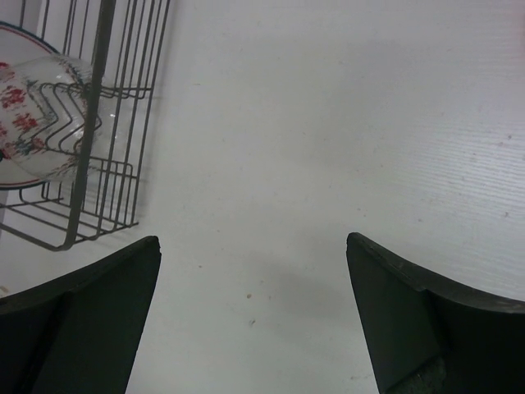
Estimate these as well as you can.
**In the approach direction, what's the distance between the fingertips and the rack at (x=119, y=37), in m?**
0.385 meters

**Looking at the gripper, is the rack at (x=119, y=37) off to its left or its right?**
left

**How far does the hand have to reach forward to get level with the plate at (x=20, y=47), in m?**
0.317 meters

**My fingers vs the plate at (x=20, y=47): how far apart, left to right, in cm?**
left 29.2 centimeters

